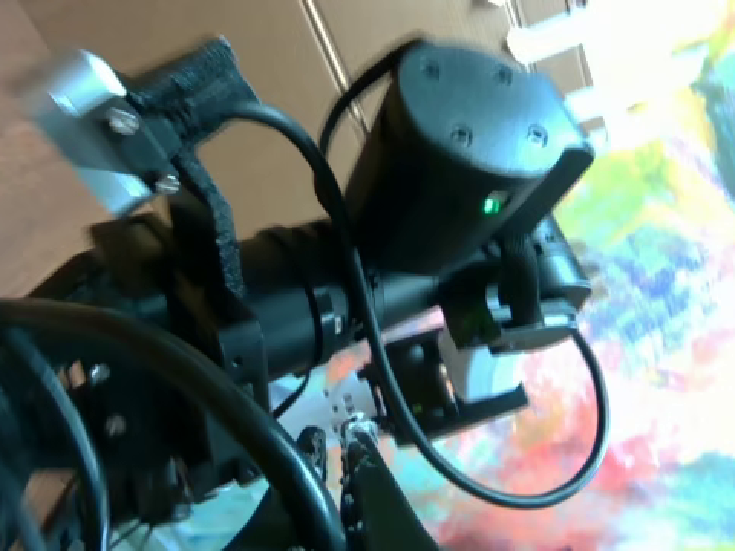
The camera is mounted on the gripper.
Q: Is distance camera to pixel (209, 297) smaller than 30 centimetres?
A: Yep
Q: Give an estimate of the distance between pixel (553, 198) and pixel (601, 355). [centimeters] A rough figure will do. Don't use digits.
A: One hundred fifteen centimetres
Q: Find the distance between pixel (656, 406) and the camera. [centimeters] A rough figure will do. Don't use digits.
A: One hundred twenty-nine centimetres
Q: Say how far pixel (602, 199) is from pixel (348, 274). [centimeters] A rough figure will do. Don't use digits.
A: Ninety-eight centimetres
